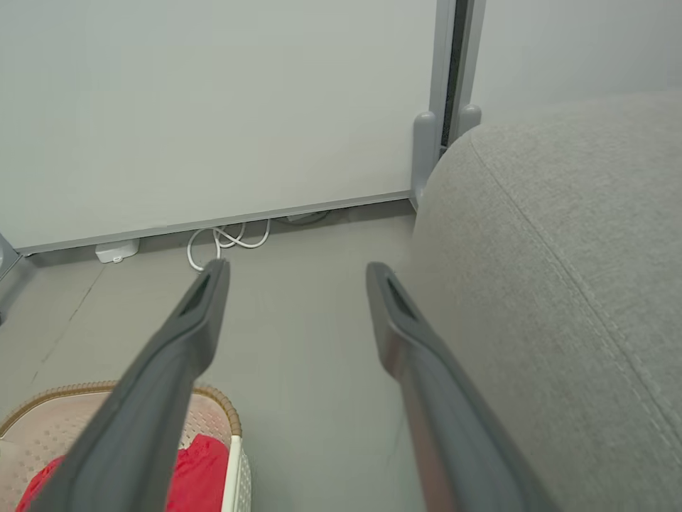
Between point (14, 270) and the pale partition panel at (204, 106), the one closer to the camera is the pale partition panel at (204, 106).
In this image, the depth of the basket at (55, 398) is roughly 14.3 inches.
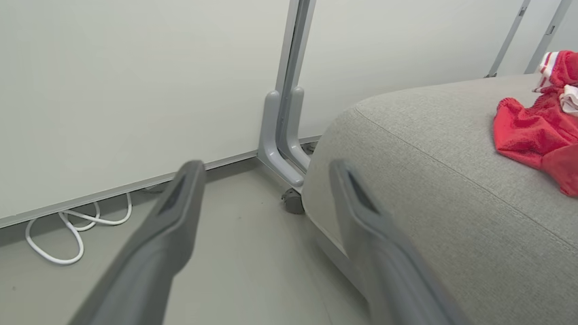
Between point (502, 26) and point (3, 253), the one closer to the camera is point (3, 253).
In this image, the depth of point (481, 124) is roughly 19.0 inches.
